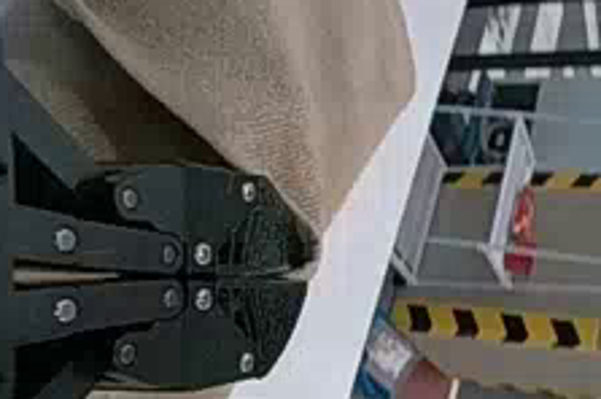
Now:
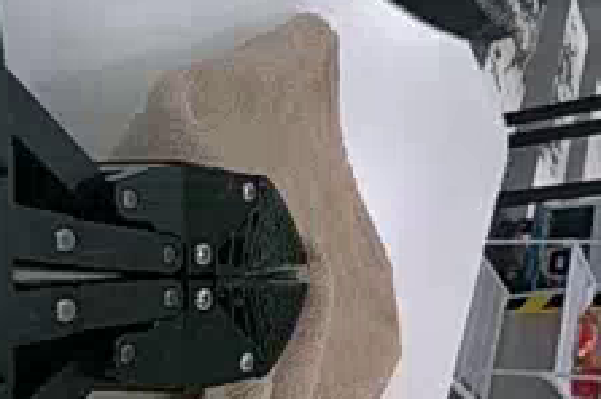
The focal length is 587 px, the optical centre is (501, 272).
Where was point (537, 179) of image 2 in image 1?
[484, 45]
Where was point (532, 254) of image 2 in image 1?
[472, 128]
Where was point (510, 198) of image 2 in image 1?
[456, 63]
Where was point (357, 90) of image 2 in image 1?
out of view
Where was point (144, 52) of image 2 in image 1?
out of view
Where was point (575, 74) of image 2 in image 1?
out of view
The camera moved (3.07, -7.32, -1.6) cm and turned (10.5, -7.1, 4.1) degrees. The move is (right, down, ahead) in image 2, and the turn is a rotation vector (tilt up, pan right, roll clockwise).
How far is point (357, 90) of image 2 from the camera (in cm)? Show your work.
In image 1: out of view, so can't triangulate
Depth by eye ~ 46.2 cm
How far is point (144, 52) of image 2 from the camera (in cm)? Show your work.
In image 1: out of view, so can't triangulate
Depth by eye ~ 30.3 cm
